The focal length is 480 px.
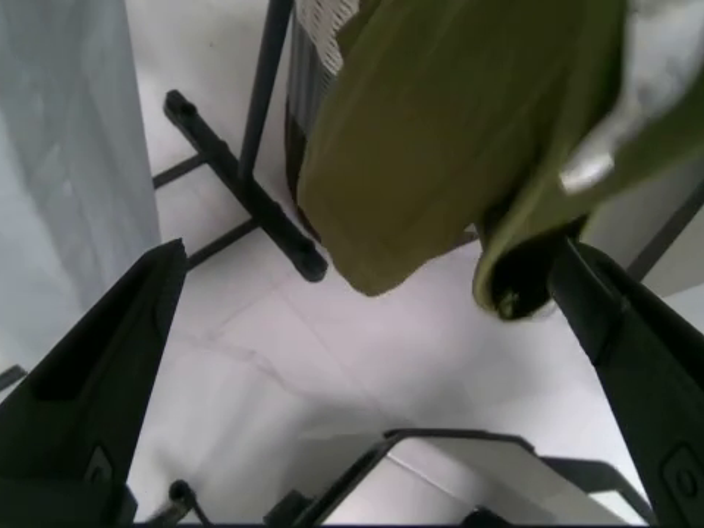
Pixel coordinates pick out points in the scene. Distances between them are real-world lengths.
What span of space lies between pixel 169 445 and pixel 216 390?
9.5 cm

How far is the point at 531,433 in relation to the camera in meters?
0.789

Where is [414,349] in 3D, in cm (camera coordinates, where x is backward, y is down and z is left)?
(-78.9, 14.2, -10.0)

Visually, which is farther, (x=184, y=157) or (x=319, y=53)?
(x=184, y=157)

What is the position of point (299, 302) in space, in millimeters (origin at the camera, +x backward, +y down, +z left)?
(-784, 65, 87)

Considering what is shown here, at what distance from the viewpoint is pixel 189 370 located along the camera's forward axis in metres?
0.693

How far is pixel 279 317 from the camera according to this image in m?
0.766

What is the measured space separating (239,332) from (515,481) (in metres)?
0.436

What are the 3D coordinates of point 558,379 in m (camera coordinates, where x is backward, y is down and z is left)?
(-0.841, 0.200, -0.355)

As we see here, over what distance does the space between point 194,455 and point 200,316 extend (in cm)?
20.2

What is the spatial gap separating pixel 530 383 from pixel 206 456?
0.536 meters

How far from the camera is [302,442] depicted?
695 millimetres

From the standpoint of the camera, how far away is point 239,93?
0.867 m

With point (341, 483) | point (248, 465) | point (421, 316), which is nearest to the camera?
point (341, 483)

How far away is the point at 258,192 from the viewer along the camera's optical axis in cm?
78.4

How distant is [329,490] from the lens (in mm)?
468

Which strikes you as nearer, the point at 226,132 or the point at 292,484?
the point at 292,484

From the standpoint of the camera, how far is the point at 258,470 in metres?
0.665

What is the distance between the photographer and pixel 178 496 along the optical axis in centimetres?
59.5

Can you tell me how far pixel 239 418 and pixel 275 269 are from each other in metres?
0.245

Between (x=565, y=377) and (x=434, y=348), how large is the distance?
247mm

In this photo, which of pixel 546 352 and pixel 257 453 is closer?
pixel 257 453

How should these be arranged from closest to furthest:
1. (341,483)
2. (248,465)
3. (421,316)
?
(341,483), (248,465), (421,316)
